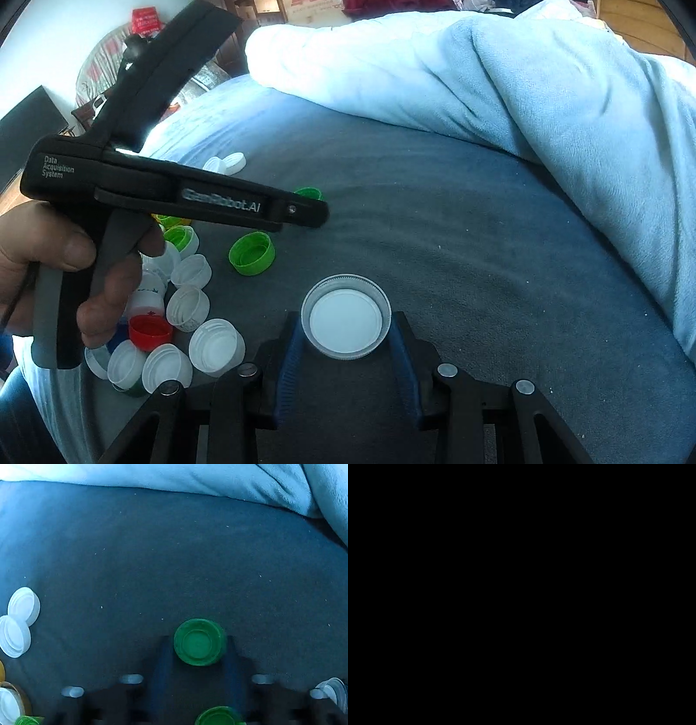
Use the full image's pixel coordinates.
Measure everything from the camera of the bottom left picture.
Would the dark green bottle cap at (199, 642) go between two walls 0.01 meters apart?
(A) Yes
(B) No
B

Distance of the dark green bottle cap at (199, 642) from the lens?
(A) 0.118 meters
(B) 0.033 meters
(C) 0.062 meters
A

